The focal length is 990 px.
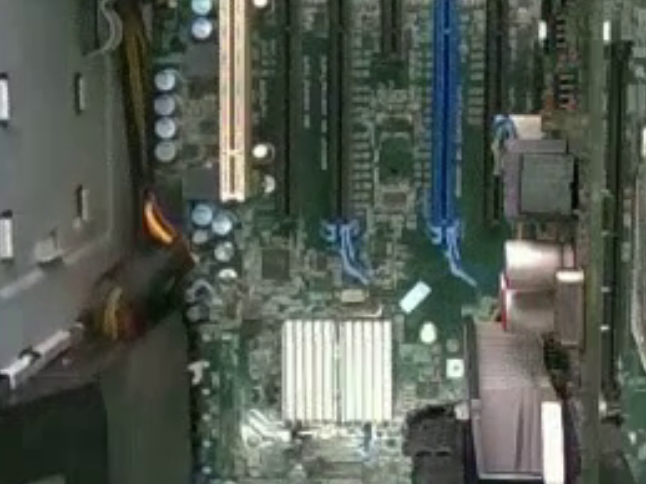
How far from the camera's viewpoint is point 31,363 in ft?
0.991

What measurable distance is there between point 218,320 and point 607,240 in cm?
16.0

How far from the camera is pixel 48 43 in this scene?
315mm

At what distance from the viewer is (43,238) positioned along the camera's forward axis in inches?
12.48

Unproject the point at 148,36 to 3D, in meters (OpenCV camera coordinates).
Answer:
(-0.067, -0.081, 0.391)

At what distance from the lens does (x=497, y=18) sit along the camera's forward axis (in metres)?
0.371

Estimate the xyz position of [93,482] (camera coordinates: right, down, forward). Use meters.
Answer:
(-0.065, 0.069, 0.304)

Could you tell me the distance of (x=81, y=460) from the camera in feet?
0.982

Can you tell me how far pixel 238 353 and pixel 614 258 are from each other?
0.515 feet

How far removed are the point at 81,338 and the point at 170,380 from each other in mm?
53

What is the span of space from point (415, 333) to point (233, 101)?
11.7 cm

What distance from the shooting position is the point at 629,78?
376mm

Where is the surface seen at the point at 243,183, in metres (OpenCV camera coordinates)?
(-0.030, -0.023, 0.384)

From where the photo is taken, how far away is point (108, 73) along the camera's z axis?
37.0 cm

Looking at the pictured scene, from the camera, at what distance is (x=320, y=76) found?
0.389 metres

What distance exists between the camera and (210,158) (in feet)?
1.303

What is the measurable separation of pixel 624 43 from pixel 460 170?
82 millimetres

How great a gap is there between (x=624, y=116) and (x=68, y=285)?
215 mm
